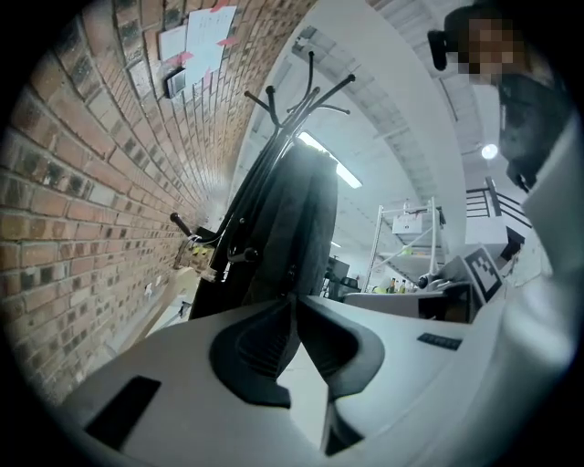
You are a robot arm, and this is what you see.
For this image, determine the depth of the bag @ (x=293, y=228).
1. 56.1 cm
2. 30.4 cm
3. 103.5 cm
4. 16.5 cm

4

Seen from the camera, which is farther off, the surface at (x=209, y=116) or the surface at (x=262, y=283)?
1. the surface at (x=209, y=116)
2. the surface at (x=262, y=283)

1

Please determine how far apart the bag @ (x=293, y=228) and the surface at (x=239, y=219) are.
1. 13.7 cm
2. 21.3 cm
3. 8.8 cm

1

I need to know if the surface at (x=192, y=204) is closer than 53 cm to the camera.
1. No
2. Yes

1

The surface at (x=370, y=212) or the surface at (x=268, y=119), farther from camera?
1. the surface at (x=268, y=119)
2. the surface at (x=370, y=212)

2

Is the distance from the camera to the surface at (x=374, y=222) smaller than the distance from the camera to the surface at (x=239, y=219)?
1. Yes
2. No

2

